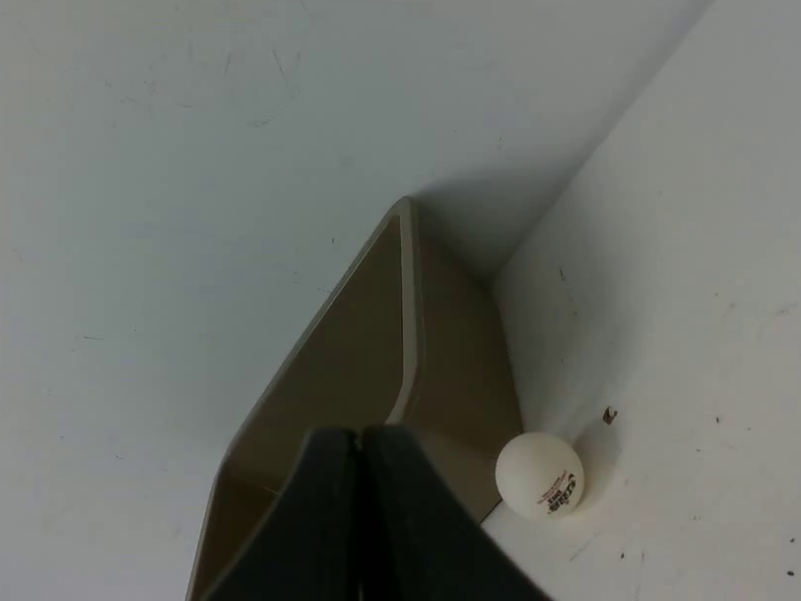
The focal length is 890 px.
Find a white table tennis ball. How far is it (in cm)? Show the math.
Pixel: (539, 474)
Edge pixels: (496, 475), (583, 475)
Size in the image = 583 - 496 = 87 px
Actual size ~ 4.0 cm
Distance from the camera = focal length * actual size / size in the image = 890 * 4.0 / 87 = 40.9 cm
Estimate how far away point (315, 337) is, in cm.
65.0
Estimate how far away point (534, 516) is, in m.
0.42
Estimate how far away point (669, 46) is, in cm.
55.6
